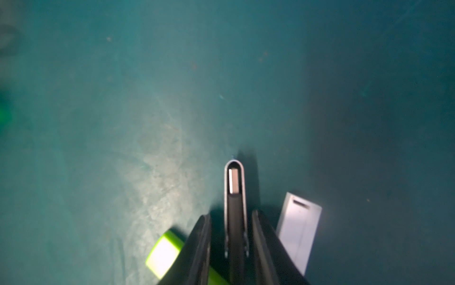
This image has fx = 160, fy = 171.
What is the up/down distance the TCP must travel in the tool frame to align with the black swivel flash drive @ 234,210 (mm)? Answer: 13 millimetres up
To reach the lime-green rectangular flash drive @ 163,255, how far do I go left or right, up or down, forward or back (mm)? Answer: 36 millimetres left; 7 millimetres down; 11 millimetres back
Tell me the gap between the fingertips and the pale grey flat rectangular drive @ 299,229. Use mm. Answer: ~42 millimetres
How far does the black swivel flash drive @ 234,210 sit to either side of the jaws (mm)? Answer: 4 millimetres right
